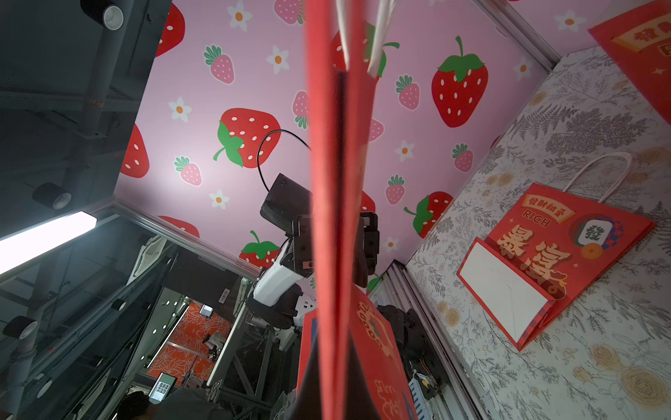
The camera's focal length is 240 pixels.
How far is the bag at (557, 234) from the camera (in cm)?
45.4
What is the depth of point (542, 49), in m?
0.65
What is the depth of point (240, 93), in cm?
67.7
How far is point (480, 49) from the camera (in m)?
0.67
